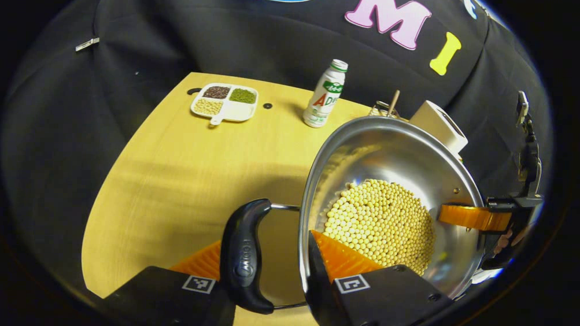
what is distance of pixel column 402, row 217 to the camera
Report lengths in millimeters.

211 mm

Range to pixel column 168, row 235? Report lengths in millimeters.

226 mm

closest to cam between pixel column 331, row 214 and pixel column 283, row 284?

pixel column 331, row 214

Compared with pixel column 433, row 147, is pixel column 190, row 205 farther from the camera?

yep

